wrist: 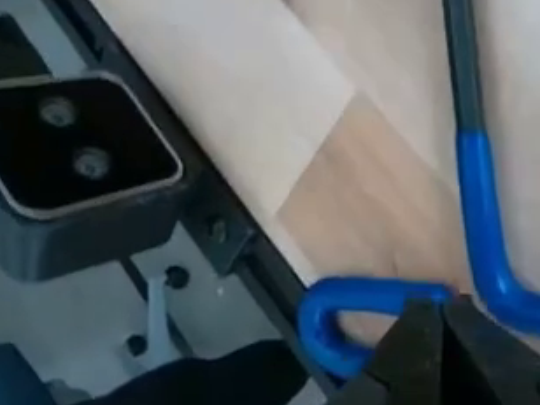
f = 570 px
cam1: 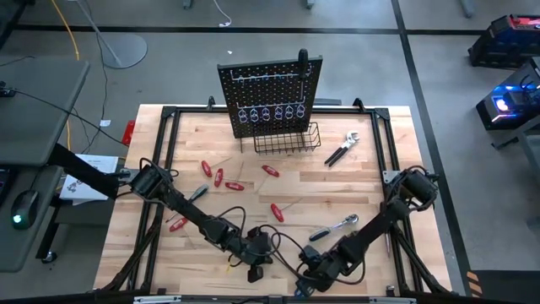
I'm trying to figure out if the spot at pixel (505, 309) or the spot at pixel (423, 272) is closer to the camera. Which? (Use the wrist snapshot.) The spot at pixel (505, 309).
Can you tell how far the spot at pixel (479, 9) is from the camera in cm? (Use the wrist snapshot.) 10.1 cm.
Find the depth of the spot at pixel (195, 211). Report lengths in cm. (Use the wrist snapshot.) 17.5 cm.
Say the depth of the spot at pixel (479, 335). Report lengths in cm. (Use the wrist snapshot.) 7.9 cm.
